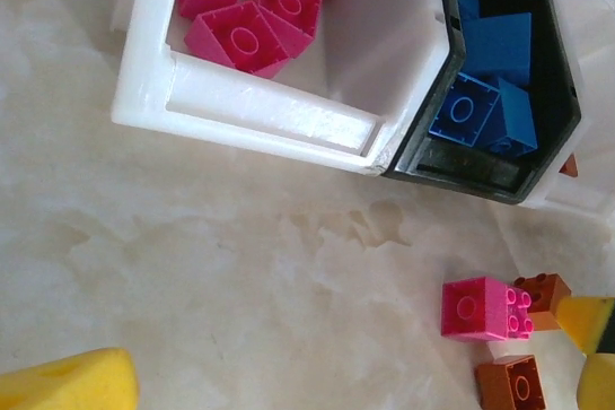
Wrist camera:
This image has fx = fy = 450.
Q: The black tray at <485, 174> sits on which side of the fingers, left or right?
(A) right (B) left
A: A
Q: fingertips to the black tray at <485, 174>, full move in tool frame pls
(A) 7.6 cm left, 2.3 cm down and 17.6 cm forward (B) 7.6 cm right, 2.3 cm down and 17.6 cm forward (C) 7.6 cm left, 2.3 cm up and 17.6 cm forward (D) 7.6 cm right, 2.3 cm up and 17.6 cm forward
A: B
